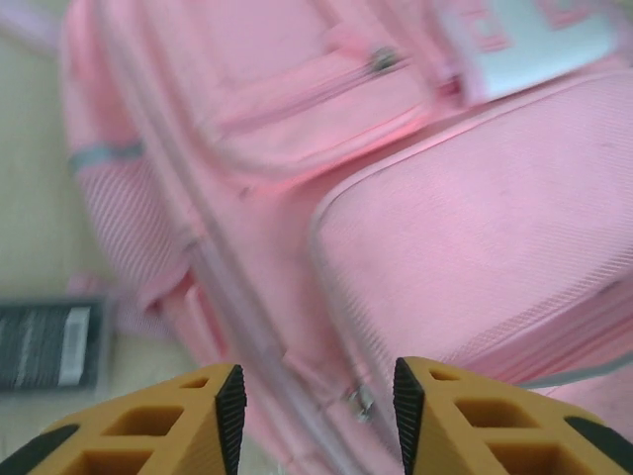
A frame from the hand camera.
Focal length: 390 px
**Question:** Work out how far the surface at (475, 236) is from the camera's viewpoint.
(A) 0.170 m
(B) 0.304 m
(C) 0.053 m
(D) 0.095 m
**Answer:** A

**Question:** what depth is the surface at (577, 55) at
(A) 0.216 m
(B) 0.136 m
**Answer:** A

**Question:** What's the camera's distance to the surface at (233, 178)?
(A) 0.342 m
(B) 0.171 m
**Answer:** B

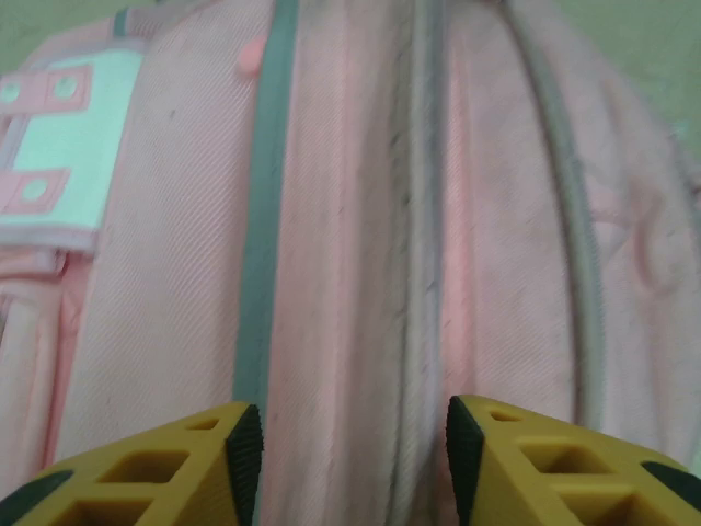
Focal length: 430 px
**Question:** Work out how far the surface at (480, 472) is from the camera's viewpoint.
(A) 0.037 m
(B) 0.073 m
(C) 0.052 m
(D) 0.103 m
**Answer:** B

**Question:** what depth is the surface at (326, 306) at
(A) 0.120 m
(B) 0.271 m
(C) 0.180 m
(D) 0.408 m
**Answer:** A

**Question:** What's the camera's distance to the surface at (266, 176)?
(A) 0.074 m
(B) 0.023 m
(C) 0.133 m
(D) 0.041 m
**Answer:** C

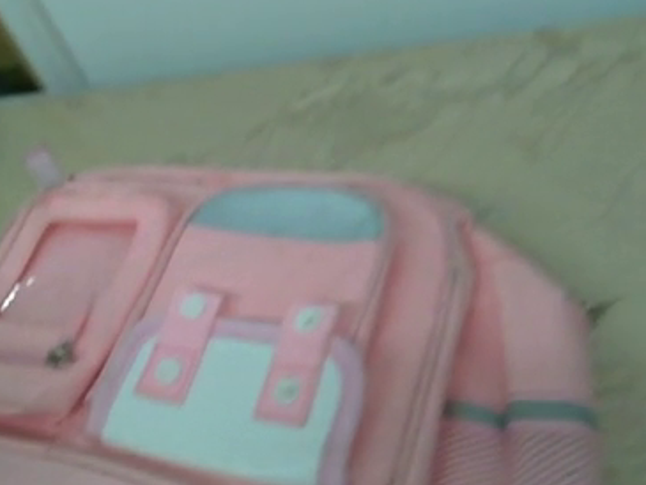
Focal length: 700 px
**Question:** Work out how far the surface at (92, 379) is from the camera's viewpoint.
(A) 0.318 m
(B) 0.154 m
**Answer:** A

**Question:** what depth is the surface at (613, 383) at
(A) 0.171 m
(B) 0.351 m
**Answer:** B

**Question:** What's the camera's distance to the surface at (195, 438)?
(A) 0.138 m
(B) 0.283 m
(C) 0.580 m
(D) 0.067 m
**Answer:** B

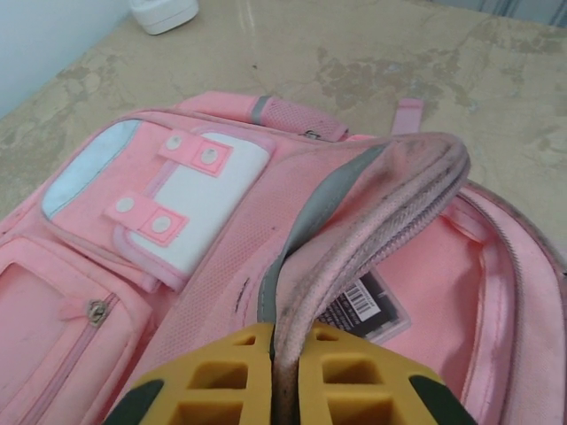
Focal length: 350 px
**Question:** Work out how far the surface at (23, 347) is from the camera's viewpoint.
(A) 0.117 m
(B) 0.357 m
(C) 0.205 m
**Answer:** C

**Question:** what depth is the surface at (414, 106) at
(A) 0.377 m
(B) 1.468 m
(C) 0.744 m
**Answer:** A

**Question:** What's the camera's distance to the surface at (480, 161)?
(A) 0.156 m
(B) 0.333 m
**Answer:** B

